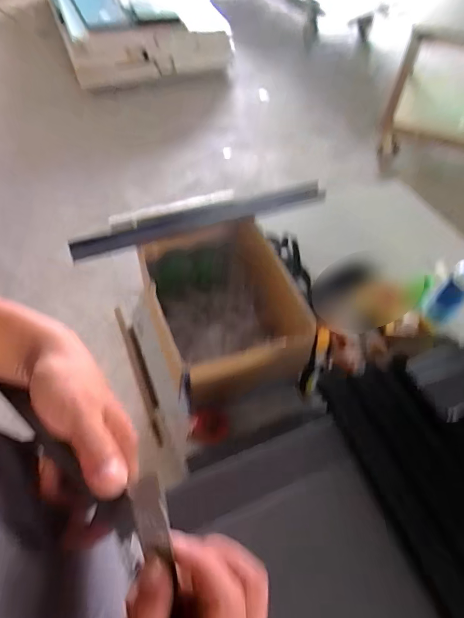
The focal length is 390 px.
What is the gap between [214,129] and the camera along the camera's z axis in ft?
8.77

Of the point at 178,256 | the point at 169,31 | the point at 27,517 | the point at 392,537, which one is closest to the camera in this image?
the point at 27,517

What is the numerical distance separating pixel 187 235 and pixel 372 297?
0.43m

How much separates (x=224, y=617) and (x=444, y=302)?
0.83m

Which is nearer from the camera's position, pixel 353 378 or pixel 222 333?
pixel 353 378

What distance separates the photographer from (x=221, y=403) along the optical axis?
0.70 meters

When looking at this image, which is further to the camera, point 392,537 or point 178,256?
point 178,256

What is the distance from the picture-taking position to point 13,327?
0.985 ft

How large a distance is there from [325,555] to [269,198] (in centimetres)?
63.8

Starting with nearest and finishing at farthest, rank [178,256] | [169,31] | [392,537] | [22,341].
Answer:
1. [22,341]
2. [392,537]
3. [178,256]
4. [169,31]

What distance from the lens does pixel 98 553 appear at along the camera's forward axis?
0.872 ft

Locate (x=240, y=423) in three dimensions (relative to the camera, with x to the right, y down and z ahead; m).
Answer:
(0.015, 0.204, 0.691)

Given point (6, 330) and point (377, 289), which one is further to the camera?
point (377, 289)

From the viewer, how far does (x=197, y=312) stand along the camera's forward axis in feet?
2.75

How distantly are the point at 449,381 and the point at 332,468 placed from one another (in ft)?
0.76

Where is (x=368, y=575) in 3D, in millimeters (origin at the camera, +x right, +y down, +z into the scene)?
(149, 292, 428)

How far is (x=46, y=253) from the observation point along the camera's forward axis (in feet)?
7.62

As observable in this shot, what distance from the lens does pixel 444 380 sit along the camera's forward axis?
1.861ft

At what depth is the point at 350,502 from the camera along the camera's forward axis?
45.0 centimetres

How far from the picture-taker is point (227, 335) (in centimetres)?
81.9

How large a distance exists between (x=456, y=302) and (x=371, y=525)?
1.964 feet

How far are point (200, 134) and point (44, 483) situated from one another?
2.69m

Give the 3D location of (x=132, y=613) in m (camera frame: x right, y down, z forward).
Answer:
(-0.052, 0.158, 0.199)
